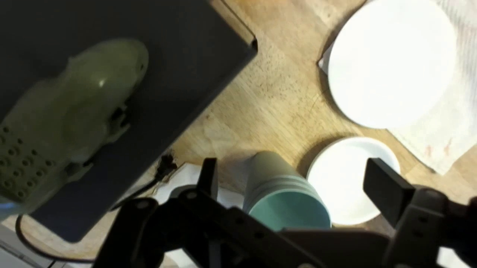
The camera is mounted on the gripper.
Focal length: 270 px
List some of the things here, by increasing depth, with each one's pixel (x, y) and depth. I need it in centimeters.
1. green crocodile toy: [48, 139]; 13.7 cm
2. white plate: [392, 60]; 37.9 cm
3. black cable: [166, 165]; 40.8 cm
4. white plate: [337, 173]; 41.3 cm
5. white cloth: [188, 174]; 41.7 cm
6. white cloth: [439, 138]; 41.7 cm

